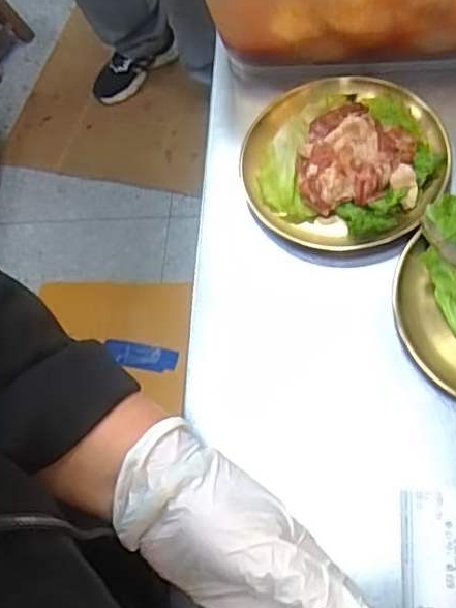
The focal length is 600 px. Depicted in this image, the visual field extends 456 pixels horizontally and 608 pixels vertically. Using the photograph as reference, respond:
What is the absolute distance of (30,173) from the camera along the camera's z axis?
158.0 centimetres

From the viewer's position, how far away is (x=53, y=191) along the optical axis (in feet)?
5.055

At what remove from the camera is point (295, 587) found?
0.928 feet

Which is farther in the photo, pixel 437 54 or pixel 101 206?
pixel 101 206

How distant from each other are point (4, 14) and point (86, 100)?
393 millimetres

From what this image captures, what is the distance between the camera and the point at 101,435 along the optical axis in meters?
0.311

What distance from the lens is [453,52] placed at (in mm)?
479

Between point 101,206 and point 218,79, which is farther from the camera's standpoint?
point 101,206

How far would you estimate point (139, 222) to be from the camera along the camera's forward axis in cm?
145.1

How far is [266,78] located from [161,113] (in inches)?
41.88

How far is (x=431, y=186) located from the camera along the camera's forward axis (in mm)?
452

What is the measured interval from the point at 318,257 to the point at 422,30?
0.201 metres

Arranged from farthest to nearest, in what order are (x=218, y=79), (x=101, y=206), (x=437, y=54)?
1. (x=101, y=206)
2. (x=218, y=79)
3. (x=437, y=54)

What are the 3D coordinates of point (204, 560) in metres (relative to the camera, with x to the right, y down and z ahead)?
(-0.011, 0.124, 0.291)

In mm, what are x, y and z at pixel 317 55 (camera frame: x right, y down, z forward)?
(77, -211, 506)

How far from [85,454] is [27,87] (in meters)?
1.595

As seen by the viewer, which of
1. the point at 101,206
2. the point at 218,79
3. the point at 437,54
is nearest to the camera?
the point at 437,54

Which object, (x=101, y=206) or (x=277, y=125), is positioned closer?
(x=277, y=125)

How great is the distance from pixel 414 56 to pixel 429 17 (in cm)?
3.8

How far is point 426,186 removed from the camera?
453 mm

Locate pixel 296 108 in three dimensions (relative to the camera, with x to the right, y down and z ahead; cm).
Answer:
(5.8, -16.4, 50.1)

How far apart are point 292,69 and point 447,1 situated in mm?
138

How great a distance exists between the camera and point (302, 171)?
475 millimetres
